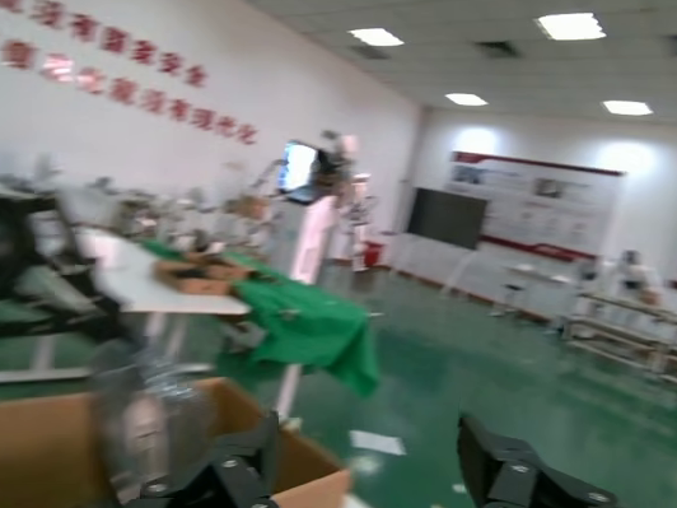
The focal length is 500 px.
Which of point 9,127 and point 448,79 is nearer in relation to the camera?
point 9,127

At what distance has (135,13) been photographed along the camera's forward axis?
532.8 cm

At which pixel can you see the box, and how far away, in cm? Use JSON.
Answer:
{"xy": [22, 450], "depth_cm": 51.7}

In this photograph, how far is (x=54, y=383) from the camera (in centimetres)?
232.8

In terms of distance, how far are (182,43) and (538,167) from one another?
15.962 ft

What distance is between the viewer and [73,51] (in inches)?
198.98

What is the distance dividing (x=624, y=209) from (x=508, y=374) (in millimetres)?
3247

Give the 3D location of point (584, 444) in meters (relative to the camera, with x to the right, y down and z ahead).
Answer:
(1.592, 1.234, 3.223)

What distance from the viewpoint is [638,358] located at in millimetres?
5712

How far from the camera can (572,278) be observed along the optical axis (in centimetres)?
638.0

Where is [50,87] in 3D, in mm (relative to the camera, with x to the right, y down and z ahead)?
(-2943, -1703, 5013)

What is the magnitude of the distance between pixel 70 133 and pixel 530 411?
5.127 meters

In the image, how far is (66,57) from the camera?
16.480ft

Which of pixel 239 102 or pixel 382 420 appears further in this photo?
pixel 239 102

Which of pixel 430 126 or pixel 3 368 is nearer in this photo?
pixel 3 368

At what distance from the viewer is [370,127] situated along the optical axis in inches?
307.61

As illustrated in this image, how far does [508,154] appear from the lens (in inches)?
279.45

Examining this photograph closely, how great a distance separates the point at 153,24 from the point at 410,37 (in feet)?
9.649
